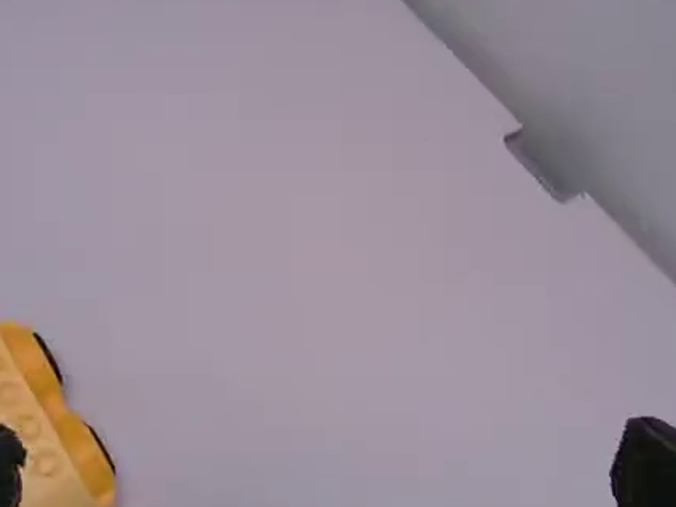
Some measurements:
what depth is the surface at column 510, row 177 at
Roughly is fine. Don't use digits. forty-five centimetres
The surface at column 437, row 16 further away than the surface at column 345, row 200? yes
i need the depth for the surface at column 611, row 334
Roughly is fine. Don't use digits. forty centimetres
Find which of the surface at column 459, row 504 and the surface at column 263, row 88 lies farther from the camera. the surface at column 263, row 88
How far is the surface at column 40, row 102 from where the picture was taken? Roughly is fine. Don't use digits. thirty-six centimetres
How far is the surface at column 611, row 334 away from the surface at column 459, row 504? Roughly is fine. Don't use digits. sixteen centimetres
